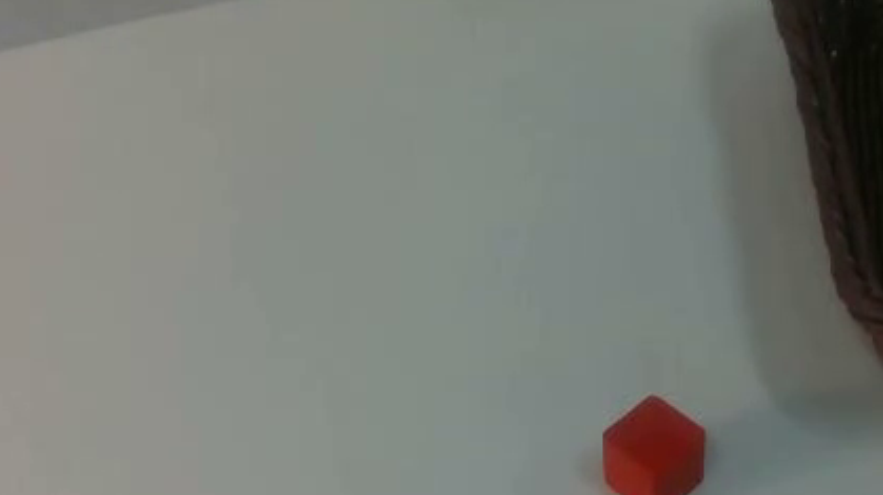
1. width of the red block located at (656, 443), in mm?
39mm
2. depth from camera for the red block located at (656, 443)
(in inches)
18.7in
